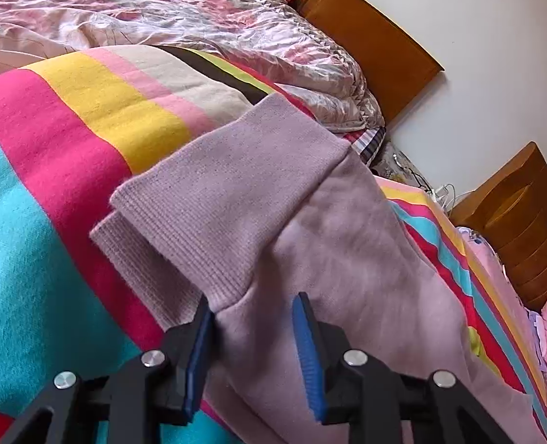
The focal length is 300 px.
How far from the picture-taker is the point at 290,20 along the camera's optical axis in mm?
1087

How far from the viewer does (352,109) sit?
1085 millimetres

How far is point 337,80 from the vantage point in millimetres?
1012

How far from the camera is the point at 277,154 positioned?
0.167m

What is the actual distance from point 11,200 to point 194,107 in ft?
0.387

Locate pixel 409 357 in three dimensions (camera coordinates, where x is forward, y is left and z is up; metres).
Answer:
(0.162, -0.087, -0.085)

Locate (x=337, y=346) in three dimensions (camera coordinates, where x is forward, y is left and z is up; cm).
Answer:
(9.0, -2.1, -4.0)

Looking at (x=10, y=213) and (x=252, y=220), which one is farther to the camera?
(x=252, y=220)

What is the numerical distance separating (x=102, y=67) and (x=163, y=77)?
4.5cm

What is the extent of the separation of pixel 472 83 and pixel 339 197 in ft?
4.973

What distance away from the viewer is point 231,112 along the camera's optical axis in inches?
7.36

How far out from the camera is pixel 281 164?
16.4cm

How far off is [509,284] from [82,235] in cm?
176.2

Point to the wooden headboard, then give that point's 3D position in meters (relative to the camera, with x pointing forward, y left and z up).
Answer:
[364, 22], at (1.170, -0.456, 0.966)

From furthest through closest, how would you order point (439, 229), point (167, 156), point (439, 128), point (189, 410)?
point (439, 128), point (439, 229), point (167, 156), point (189, 410)

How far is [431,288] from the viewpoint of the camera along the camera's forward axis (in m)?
0.210

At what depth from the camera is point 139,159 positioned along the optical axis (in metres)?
0.125

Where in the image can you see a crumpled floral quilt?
(88, 7)

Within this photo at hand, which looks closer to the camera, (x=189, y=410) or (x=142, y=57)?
(x=189, y=410)
